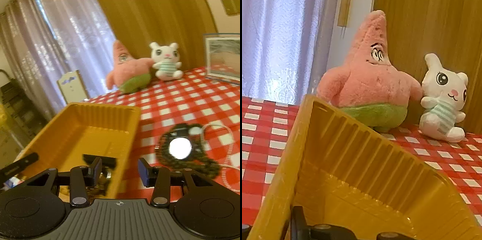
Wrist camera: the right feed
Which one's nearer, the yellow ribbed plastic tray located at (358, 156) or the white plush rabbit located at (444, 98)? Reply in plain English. Pretty sure it's the yellow ribbed plastic tray.
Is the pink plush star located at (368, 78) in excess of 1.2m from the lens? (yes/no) No
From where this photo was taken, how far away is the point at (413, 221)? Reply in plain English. That's 0.350m.
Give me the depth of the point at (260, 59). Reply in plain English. It's about 1.458m away.
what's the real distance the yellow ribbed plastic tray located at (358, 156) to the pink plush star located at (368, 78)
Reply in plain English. Just about 0.264m.
